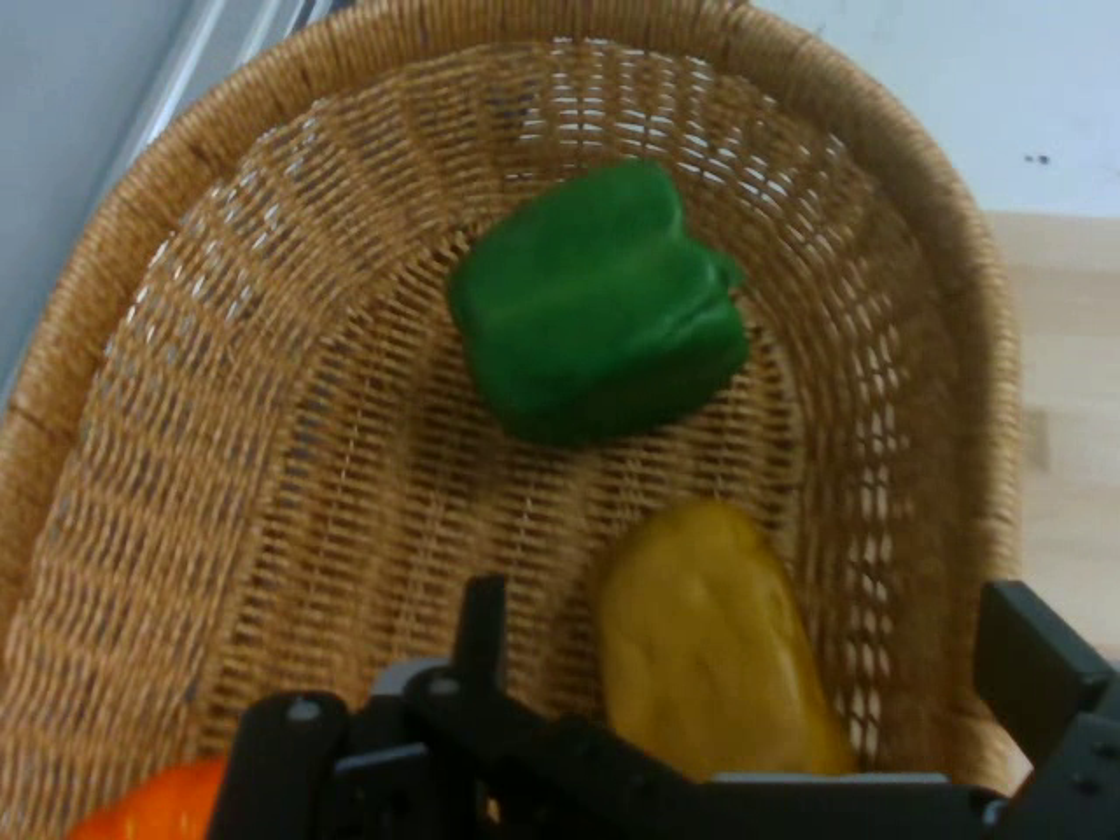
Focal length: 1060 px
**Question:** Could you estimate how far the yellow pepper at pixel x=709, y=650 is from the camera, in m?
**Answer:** about 0.281m

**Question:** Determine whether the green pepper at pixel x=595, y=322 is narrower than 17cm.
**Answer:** yep

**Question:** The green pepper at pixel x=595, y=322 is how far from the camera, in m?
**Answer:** about 0.292m

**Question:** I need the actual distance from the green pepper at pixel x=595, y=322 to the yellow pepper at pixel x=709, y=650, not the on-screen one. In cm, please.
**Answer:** about 9.4cm

